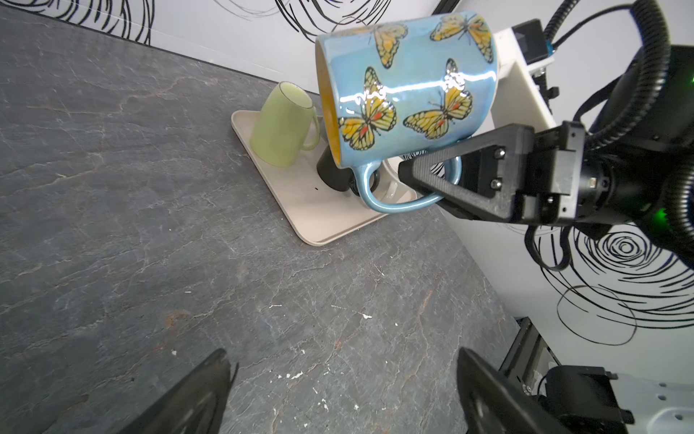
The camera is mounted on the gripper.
Sideways distance, fingertips to the dark cup at x=330, y=175 (cm)? Answer: 2.6 centimetres to the left
What forward distance along the tool axis separates the fingertips from the dark cup at x=330, y=175 (cm)? Answer: 37.4 centimetres
How should the jaws travel relative to themselves to get to the green mug at x=281, y=127 (cm)? Answer: 9.6 centimetres to the left, 3.7 centimetres up, 32.5 centimetres forward
does the gripper's pointing line pass within 5 centimetres of the tray at x=300, y=210 Answer: no
From the fingertips, how far forward (along the gripper axis) is the tray at x=300, y=210 (cm)? Answer: 29.2 centimetres
